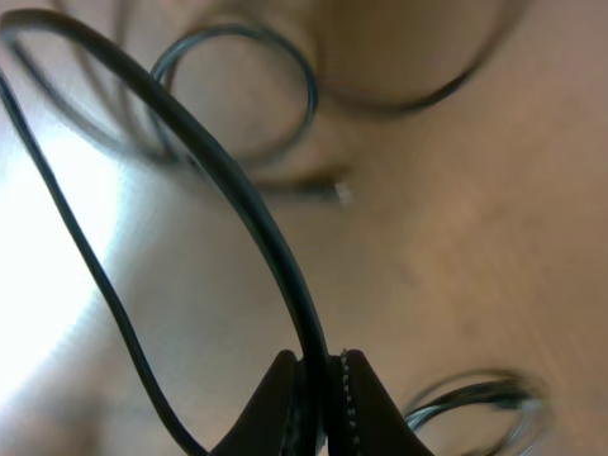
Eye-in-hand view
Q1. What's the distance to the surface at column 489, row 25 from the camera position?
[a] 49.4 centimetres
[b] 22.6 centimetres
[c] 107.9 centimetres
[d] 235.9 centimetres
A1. [b] 22.6 centimetres

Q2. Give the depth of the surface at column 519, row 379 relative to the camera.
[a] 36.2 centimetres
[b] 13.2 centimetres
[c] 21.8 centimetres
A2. [a] 36.2 centimetres

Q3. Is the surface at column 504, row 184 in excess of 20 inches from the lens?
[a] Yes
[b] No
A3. [b] No

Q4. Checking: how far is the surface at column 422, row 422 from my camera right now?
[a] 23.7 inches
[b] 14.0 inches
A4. [b] 14.0 inches

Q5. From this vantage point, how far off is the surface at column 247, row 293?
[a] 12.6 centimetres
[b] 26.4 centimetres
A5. [b] 26.4 centimetres

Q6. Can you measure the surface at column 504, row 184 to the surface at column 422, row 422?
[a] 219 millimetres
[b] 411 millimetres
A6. [a] 219 millimetres

